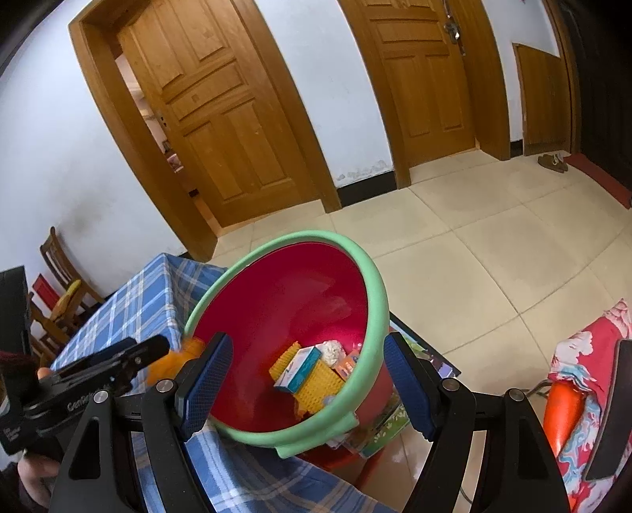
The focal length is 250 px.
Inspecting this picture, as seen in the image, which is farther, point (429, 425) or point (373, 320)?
point (373, 320)

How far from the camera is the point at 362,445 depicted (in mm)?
312

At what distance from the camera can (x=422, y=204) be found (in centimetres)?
119.1

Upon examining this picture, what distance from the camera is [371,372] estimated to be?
167mm

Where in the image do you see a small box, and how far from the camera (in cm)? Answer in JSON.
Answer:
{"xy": [299, 368], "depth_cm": 36.0}

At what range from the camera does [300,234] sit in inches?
11.72

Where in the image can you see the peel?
[184, 356]

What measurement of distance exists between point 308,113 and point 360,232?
644mm

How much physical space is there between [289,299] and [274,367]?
0.435ft

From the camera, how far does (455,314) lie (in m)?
0.70

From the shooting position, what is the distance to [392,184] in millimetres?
1338

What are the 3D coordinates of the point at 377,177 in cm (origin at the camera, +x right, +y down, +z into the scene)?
(34.8, -44.8, 130.5)

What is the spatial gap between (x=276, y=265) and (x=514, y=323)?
0.77 m

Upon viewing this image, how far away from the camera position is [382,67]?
92.0 cm

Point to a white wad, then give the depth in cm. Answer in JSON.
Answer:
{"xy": [331, 348], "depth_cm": 40.7}

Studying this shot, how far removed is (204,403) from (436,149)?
6.068 feet

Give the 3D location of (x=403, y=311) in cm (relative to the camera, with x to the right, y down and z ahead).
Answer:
(30.1, 18.6, 79.2)

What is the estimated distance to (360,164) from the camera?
1260mm

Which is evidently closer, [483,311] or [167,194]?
[483,311]

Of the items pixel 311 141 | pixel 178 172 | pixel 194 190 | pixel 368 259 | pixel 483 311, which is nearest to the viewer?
pixel 368 259
